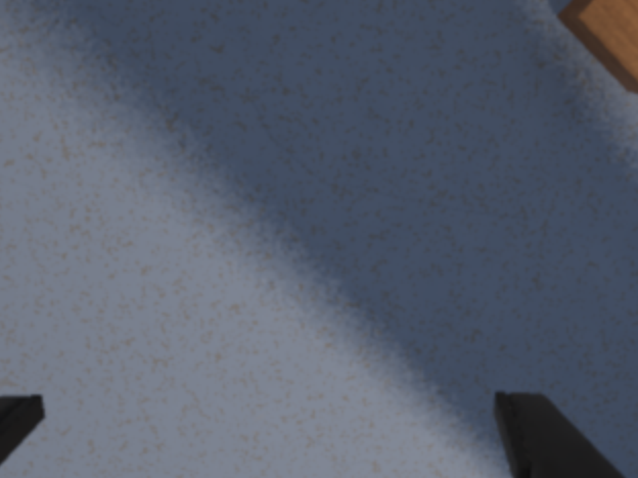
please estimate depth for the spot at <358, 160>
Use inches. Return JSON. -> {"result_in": 7.4}
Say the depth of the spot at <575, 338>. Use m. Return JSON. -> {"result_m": 0.198}
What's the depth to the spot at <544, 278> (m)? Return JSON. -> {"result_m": 0.193}
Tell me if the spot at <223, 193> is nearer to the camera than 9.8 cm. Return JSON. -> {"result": false}
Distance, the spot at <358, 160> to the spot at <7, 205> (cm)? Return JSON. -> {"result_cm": 9.8}
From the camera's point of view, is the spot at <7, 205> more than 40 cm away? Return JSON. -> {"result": false}
